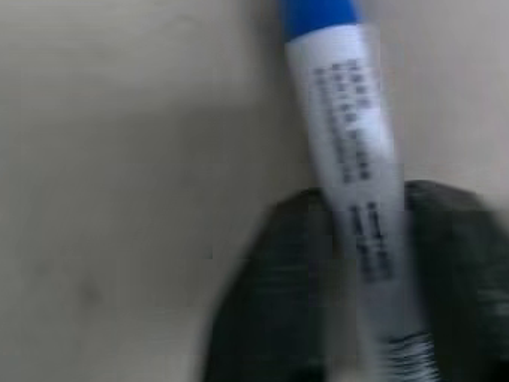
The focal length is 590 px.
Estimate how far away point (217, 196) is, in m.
0.10
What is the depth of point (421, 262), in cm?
8.9
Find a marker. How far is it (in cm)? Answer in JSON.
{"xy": [330, 53], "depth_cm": 9.6}
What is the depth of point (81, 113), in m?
0.10
